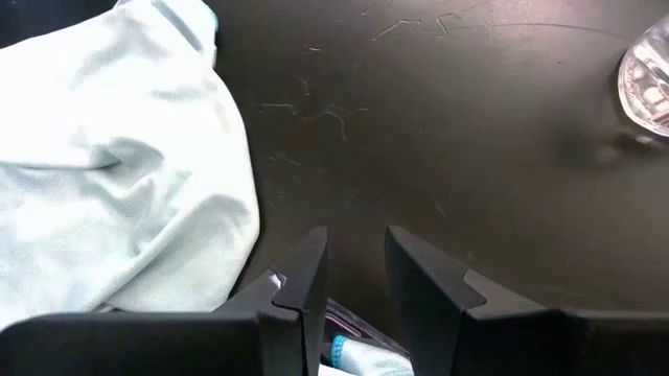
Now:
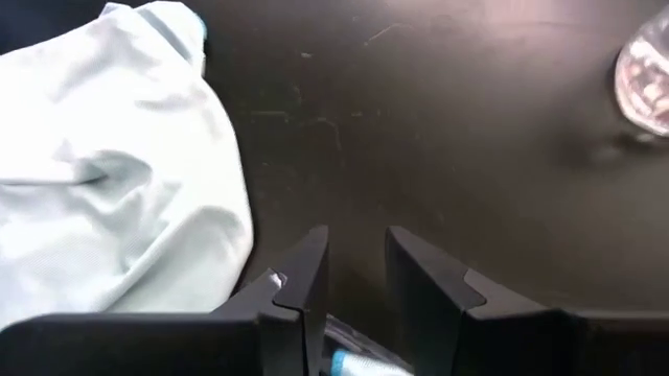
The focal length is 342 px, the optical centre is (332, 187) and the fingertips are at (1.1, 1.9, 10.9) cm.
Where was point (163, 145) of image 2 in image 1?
[174, 134]
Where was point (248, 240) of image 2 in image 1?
[254, 228]
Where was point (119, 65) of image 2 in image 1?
[134, 54]
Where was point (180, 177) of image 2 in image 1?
[190, 165]
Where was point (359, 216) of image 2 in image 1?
[361, 209]
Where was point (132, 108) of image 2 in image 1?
[145, 97]
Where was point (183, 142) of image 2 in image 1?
[194, 132]
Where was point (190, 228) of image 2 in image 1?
[200, 214]
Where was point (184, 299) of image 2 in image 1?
[192, 282]
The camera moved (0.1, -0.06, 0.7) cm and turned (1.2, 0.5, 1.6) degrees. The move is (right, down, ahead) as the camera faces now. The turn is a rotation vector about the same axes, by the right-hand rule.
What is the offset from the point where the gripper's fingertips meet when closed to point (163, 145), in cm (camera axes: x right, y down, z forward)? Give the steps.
Match in image 1: (174, 134)
Lens distortion: small
Without the rotation = (174, 134) rotated by (-1.2, -0.5, -1.6) degrees = (170, 146)
Disparity in x = 170 - 163 = 7 px, too small to triangulate
Estimated depth ≈ 20.6 cm
Right of the camera = (x - centre x) · depth / focal length = (163 - 332) · 20.6 / 342 = -10.2 cm
Down from the camera = (y - centre y) · depth / focal length = (145 - 187) · 20.6 / 342 = -2.5 cm
From the fingertips = (right, down, depth) - fingertips = (-10.2, -2.5, 20.6) - (1.1, 1.9, 10.9) = (-11.3, -4.4, 9.7) cm
Between the fingers? no
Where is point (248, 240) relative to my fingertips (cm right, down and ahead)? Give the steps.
Match in image 1: (254, 228)
Lens distortion: small
Without the rotation = (254, 228) rotated by (-1.2, -0.5, -1.6) degrees = (252, 238)
Disparity in x = 252 - 248 = 4 px, too small to triangulate
Estimated depth ≈ 19.9 cm
Right of the camera = (x - centre x) · depth / focal length = (248 - 332) · 19.9 / 342 = -4.9 cm
Down from the camera = (y - centre y) · depth / focal length = (240 - 187) · 19.9 / 342 = 3.1 cm
From the fingertips = (right, down, depth) - fingertips = (-4.9, 3.1, 19.9) - (1.1, 1.9, 10.9) = (-6.0, 1.2, 9.0) cm
Between the fingers? no
